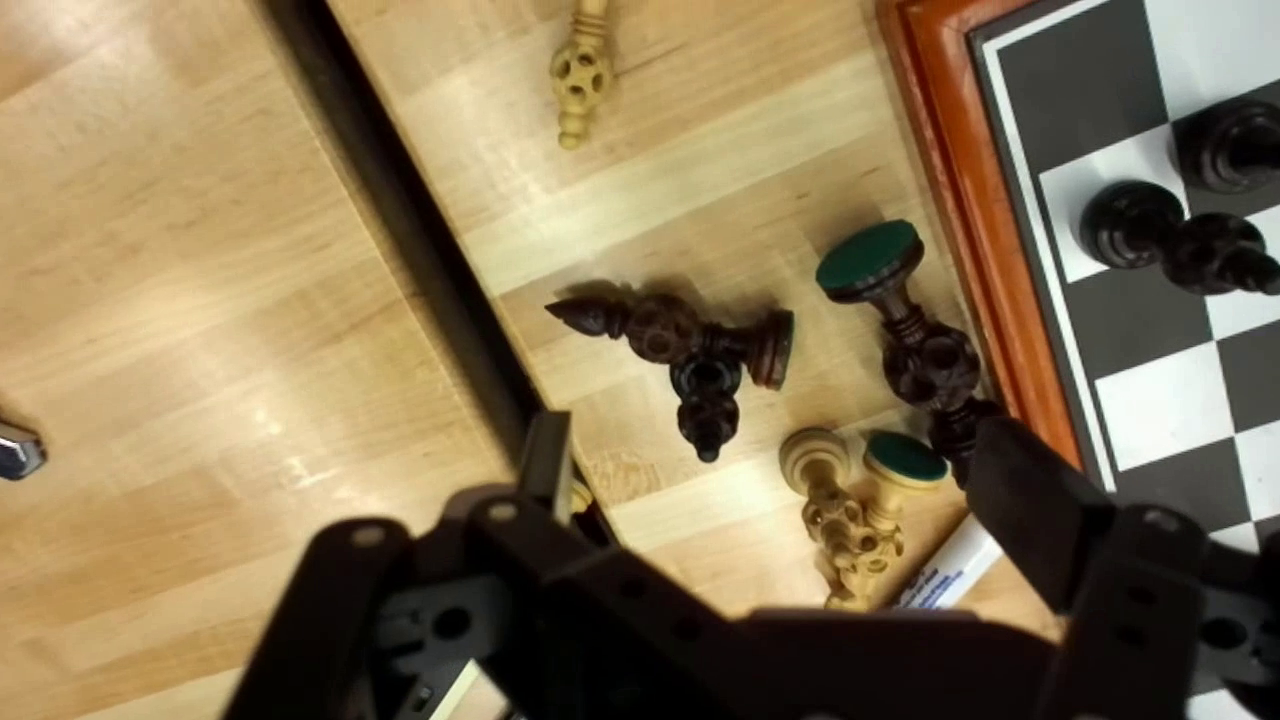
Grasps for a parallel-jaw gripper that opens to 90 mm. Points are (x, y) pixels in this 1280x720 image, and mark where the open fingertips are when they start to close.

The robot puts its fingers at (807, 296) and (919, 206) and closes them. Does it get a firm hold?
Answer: Yes

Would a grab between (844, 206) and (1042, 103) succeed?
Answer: No

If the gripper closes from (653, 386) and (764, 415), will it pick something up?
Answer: Yes

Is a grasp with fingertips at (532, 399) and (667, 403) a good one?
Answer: No

